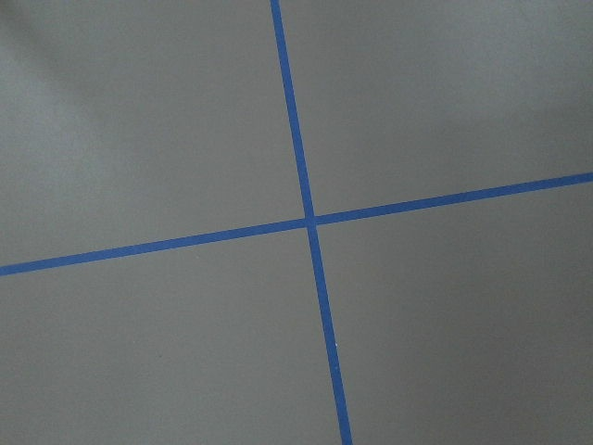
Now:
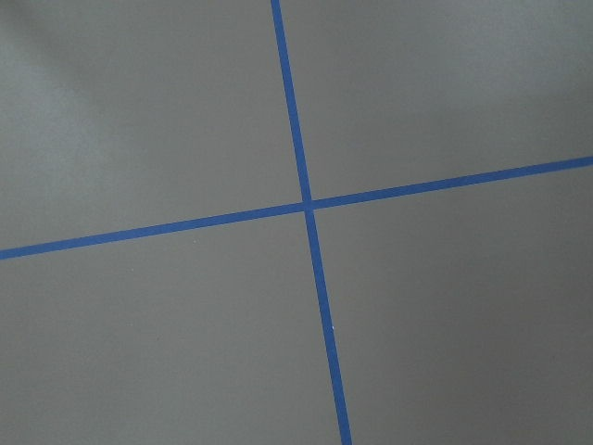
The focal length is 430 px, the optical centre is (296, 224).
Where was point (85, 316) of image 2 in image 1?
[87, 333]
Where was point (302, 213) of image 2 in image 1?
[305, 229]
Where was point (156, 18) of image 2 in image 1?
[157, 32]
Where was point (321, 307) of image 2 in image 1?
[324, 323]
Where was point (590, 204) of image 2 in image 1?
out of view
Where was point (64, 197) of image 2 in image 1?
[65, 212]
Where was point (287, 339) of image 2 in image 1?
[290, 356]
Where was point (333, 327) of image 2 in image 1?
[336, 344]
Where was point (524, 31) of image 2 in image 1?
[526, 45]
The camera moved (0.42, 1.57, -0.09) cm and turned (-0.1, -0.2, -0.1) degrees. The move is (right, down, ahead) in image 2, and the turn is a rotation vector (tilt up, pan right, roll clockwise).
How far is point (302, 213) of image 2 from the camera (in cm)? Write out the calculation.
Same point in image 1: (305, 229)
Lens distortion: small
Without the rotation = (305, 229) rotated by (0.1, 0.2, 0.1) degrees = (306, 228)
Shift in y = 228 - 213 = 15 px
Pixels from centre = 228 - 224 = 4 px
Depth = (focal length × move down - pixels from centre × move ahead) / shift = (430 × 1.57 - 4 × (-0.09)) / 15 = (675.1 - (-0.36)) / 15 = 675.46 / 15 = 45.0 cm
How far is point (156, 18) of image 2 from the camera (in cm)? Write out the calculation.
Same point in image 1: (157, 32)
Lens distortion: small
Without the rotation = (157, 32) rotated by (0.1, 0.2, 0.1) degrees = (159, 31)
Shift in y = 31 - 18 = 13 px
Pixels from centre = 31 - 224 = -193 px
Depth = (focal length × move down - pixels from centre × move ahead) / shift = (430 × 1.57 - (-193) × (-0.09)) / 13 = (675.1 - 17.37) / 13 = 657.73 / 13 = 50.6 cm
